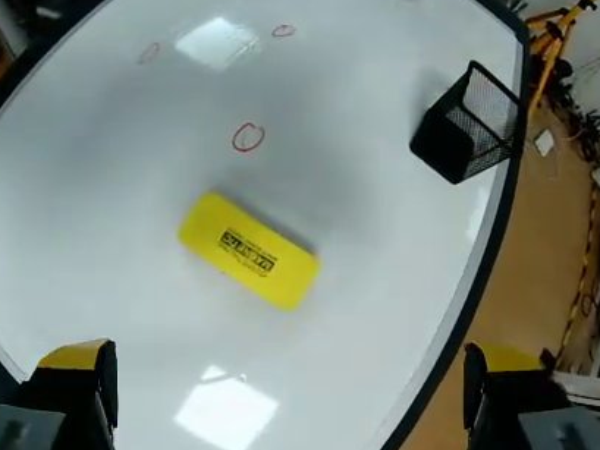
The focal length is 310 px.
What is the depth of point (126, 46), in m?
0.29
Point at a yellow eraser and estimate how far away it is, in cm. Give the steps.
Position in the image: (245, 249)
Edge pixels: (189, 213), (307, 289)
Span in the image = √((307 − 189)² + (289 − 213)²) = 140 px
Real span ≈ 11.0 cm
Depth = focal length × real span / span in the image = 310 × 11.0 / 140 = 24.4 cm
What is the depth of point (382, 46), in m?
0.34
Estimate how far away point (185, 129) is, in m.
0.28
